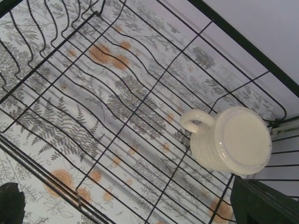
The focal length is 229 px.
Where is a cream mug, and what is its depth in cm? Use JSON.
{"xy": [231, 139], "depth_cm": 33.1}
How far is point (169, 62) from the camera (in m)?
0.468
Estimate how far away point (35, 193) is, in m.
0.342
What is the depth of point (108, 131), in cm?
39.7
